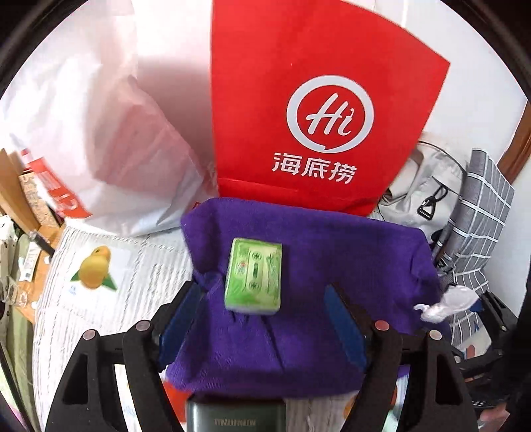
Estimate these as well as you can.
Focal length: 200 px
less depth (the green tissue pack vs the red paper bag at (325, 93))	The red paper bag.
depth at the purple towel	18.6 cm.
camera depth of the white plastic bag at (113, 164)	12.9 cm.
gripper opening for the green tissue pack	5.3 cm.
